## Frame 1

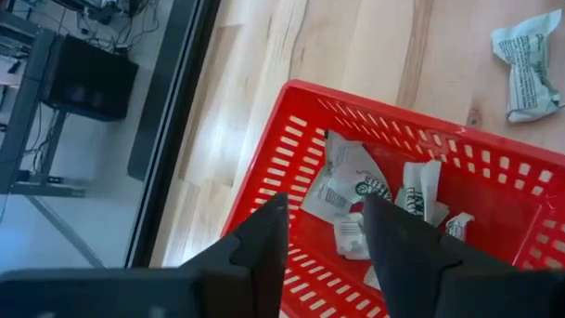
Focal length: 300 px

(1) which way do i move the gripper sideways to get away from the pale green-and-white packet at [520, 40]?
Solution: left
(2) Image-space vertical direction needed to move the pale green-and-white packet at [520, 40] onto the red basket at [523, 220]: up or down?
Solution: down
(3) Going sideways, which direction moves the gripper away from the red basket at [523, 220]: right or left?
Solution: left
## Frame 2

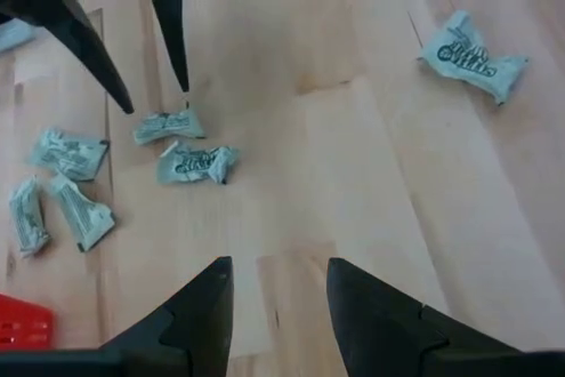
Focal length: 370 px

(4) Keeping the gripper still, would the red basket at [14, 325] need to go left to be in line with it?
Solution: no
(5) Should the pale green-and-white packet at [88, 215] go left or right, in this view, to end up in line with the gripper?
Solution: right
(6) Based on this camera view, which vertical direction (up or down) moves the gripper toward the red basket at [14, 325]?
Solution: down
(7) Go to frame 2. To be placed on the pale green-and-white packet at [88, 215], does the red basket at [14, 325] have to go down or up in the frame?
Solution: up
